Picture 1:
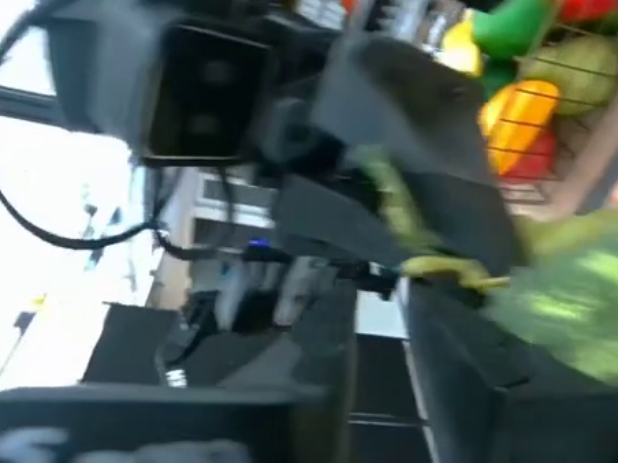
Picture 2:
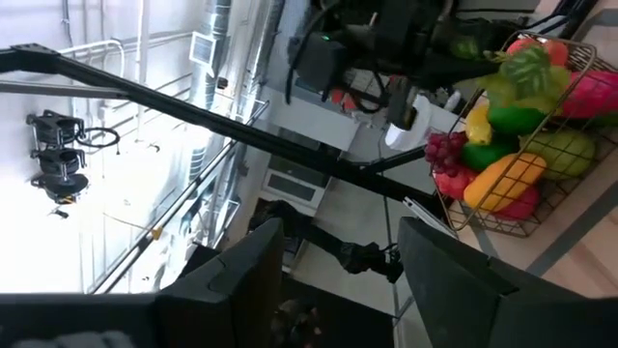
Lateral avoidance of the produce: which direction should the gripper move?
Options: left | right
left

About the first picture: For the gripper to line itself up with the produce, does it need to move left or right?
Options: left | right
right

